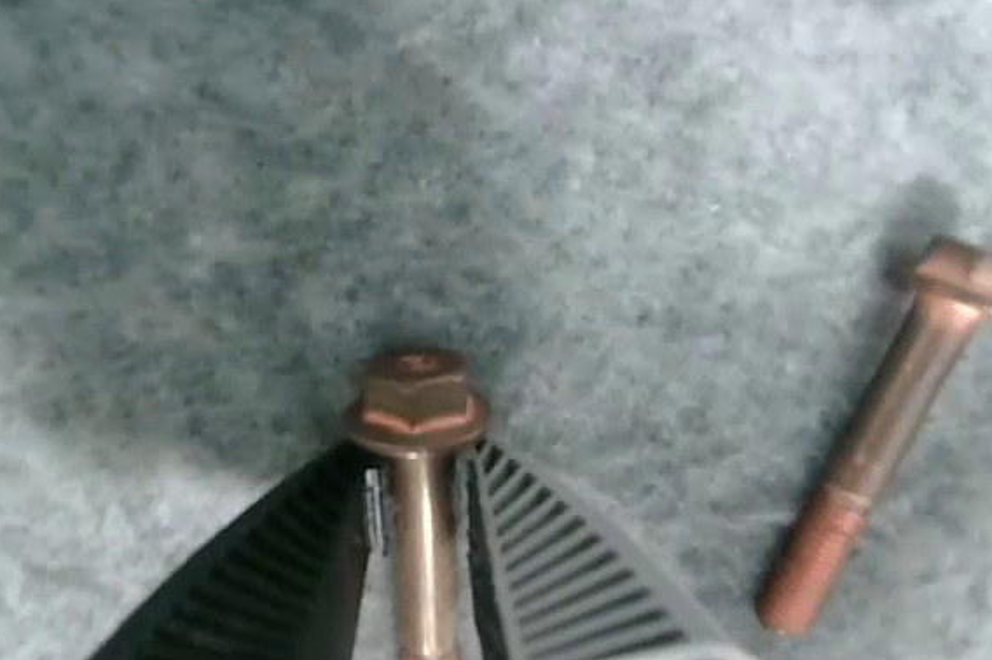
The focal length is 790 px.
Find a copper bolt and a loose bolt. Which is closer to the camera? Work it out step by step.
Copper bolt: at (425, 570), depth: about 11.7 cm
Loose bolt: at (875, 440), depth: about 14.1 cm
Depths: 11.7 < 14.1
Closer: copper bolt
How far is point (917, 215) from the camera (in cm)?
14.4
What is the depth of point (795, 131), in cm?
13.3
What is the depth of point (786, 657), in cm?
15.7
